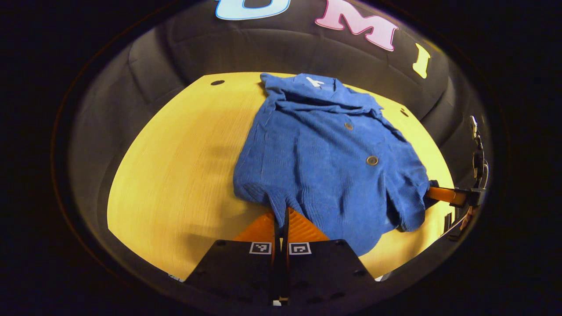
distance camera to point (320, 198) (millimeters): 178
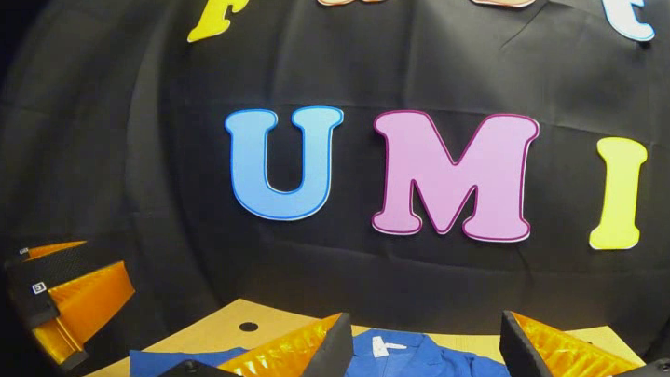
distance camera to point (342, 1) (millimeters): 292
